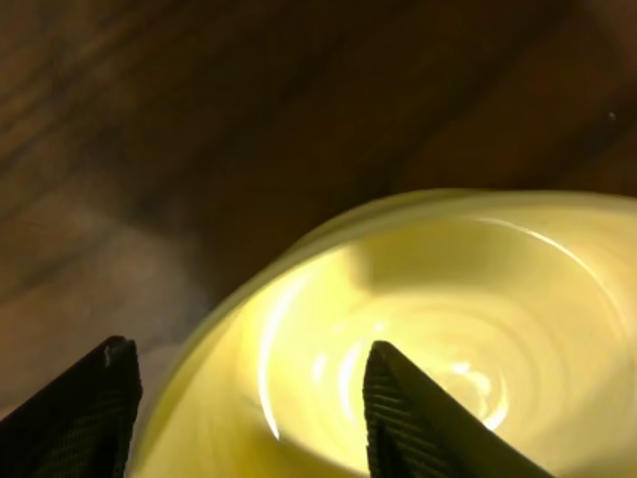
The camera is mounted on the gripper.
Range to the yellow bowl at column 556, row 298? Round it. about 4 in
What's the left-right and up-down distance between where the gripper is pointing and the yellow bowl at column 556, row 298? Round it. right by 3 in, then up by 0 in
